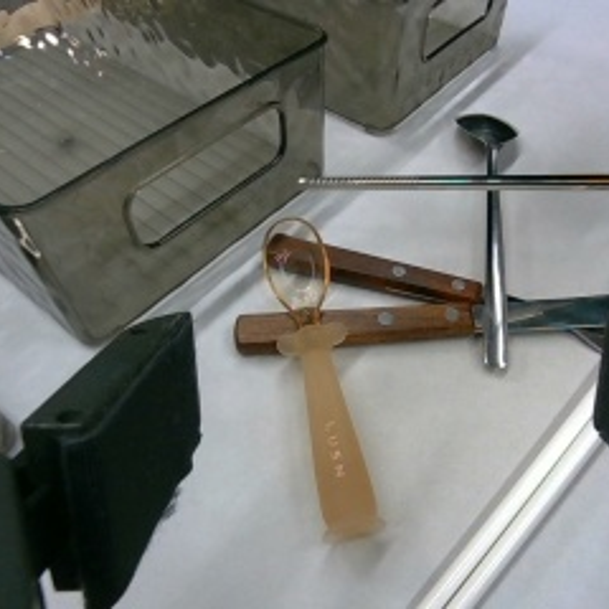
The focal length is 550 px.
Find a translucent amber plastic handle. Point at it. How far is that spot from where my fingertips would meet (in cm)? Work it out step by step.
Where the fingertips would meet: at (401, 341), depth ≈ 11.4 cm
Translucent amber plastic handle: at (346, 501), depth ≈ 17.5 cm
Ahead = object depth - fingertip depth = 17.5 - 11.4 = 6.1 cm
Right of the fingertips ≈ -1.2 cm
Down from the fingertips ≈ 5.5 cm
Straight-line distance = sqrt(ahead^2 + right^2 + down^2) = sqrt(6.1^2 + (-1.2)^2 + 5.5^2) = 8.3 cm
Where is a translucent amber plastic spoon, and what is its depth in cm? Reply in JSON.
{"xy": [298, 265], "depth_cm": 24.9}
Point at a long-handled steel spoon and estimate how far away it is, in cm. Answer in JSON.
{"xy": [480, 125], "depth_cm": 31.3}
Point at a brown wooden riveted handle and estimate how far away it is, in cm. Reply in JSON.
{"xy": [425, 323], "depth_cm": 22.6}
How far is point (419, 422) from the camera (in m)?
0.210
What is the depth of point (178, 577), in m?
0.175
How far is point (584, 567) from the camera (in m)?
0.180
